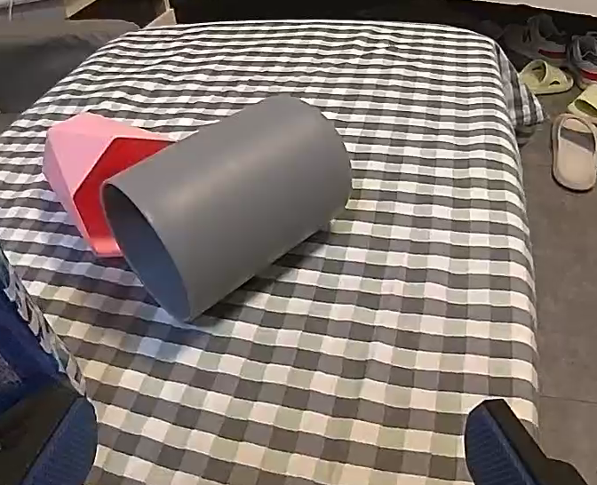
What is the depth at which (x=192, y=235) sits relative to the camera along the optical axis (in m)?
0.207

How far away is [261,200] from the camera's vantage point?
0.225 m

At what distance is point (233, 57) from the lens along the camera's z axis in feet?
1.518

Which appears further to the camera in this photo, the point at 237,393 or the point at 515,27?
the point at 515,27

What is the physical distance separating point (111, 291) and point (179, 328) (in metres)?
0.047

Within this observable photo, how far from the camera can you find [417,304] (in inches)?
9.46

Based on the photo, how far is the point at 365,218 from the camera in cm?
28.6

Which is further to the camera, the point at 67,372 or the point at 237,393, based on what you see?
the point at 237,393

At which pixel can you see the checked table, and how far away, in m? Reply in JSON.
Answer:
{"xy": [327, 368], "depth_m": 0.219}

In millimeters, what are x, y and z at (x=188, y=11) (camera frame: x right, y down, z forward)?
(-336, -716, 1573)

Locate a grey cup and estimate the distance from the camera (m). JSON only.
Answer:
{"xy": [230, 208], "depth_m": 0.216}

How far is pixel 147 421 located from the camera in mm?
206

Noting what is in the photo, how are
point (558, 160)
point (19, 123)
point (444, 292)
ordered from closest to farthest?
point (444, 292)
point (19, 123)
point (558, 160)

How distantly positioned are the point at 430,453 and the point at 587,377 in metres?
0.707

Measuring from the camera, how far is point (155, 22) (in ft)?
4.535

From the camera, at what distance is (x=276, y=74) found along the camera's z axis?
429 mm

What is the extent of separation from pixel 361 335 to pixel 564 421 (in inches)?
25.08

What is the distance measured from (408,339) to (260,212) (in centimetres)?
8.2

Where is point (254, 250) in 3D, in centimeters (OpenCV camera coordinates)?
(-1.8, 0.4, 22.9)

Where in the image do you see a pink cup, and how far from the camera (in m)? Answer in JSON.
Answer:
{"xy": [88, 181], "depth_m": 0.240}
